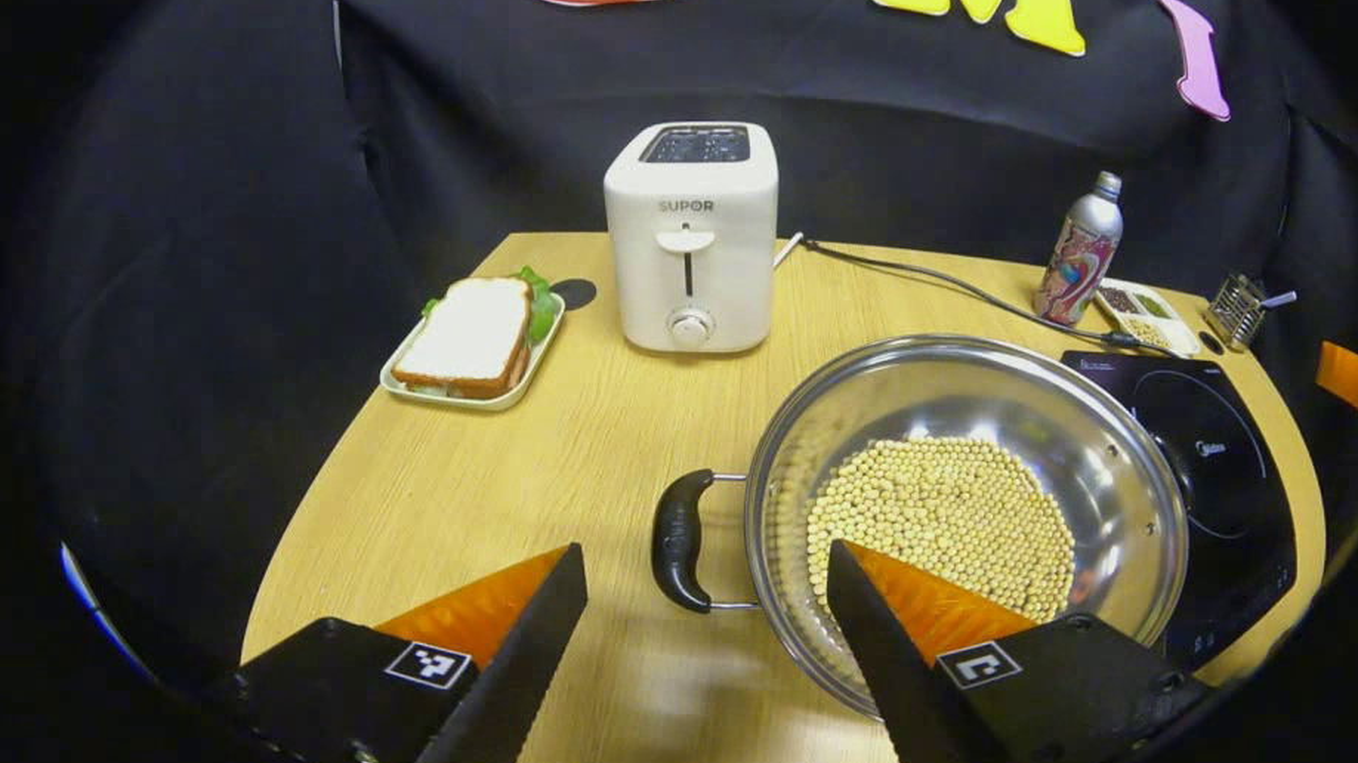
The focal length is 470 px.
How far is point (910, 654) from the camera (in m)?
0.08
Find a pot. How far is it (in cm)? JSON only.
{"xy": [916, 386], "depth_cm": 27.1}
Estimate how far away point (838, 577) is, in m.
0.14
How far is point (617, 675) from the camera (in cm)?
17.9
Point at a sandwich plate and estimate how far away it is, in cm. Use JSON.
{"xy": [422, 397], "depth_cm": 29.8}
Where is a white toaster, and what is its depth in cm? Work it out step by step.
Position in the image: (693, 175)
Endpoints: (610, 236), (774, 236)
Size in the image = 774 − 610 = 164 px
True size ≈ 10.6 cm
Depth = focal length × true size ÷ size in the image = 470 × 10.6 ÷ 164 = 30.4 cm
